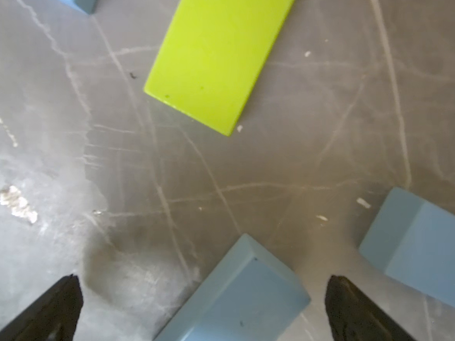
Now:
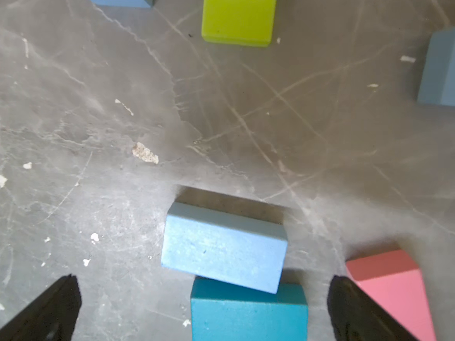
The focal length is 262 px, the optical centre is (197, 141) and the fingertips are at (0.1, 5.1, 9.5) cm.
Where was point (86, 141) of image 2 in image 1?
out of view
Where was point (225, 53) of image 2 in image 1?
[171, 117]
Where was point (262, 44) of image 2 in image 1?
[220, 131]
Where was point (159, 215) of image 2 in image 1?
[15, 290]
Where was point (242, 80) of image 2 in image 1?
[181, 158]
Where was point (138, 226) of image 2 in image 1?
out of view
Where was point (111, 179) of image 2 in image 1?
out of view
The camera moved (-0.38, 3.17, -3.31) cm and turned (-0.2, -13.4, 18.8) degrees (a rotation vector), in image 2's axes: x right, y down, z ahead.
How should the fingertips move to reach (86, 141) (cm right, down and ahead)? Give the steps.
Match in image 1: out of view, so can't triangulate
Depth by eye ≈ 14.5 cm
Right of the camera = (x - centre x) * depth / focal length = (86 - 197) * 14.5 / 262 = -6.1 cm
Down from the camera = (y - centre y) * depth / focal length = (141 - 141) * 14.5 / 262 = 0.0 cm
From the fingertips = (right, down, depth) - fingertips = (-6.1, 0.0, 14.5) - (0.1, 5.1, 9.5) = (-6.2, -5.1, 5.0) cm
Between the fingers? no
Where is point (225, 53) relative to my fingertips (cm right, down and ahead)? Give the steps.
Match in image 1: (171, 117)
Lens distortion: small
With the camera's turn undone = (171, 117) rotated by (0.2, 13.4, -18.8) degrees = (225, 116)
Shift in y = 116 - 53 = 63 px
Pixels from centre = 116 - 141 = -25 px
Depth = (focal length * move down - pixels from centre * move ahead) / shift = (262 * 3.17 - (-25) * (-3.31)) / 63 = (830.54 - 82.75) / 63 = 747.79 / 63 = 11.9 cm
Right of the camera ≈ 1.3 cm
Down from the camera ≈ -3.8 cm
From the fingertips = (right, down, depth) - fingertips = (1.3, -3.8, 11.9) - (0.1, 5.1, 9.5) = (1.2, -8.9, 2.4) cm
Between the fingers? no
